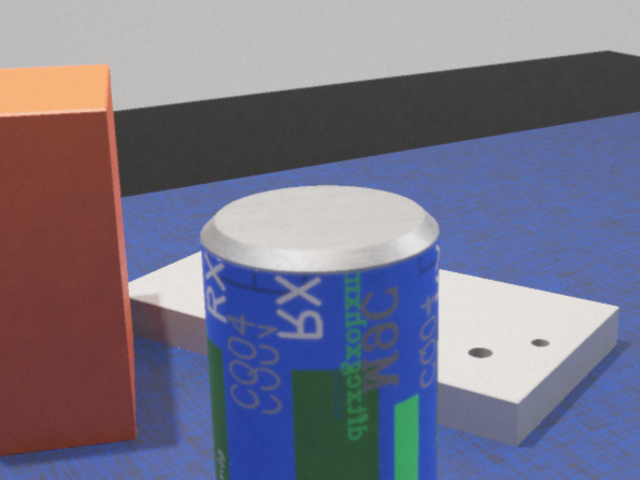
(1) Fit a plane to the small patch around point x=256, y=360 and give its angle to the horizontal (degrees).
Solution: 90
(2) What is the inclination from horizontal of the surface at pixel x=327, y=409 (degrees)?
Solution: 90
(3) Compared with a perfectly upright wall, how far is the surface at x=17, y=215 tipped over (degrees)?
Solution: 0
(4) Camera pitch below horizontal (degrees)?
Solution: 19
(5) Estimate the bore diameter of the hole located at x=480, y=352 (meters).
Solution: 0.01
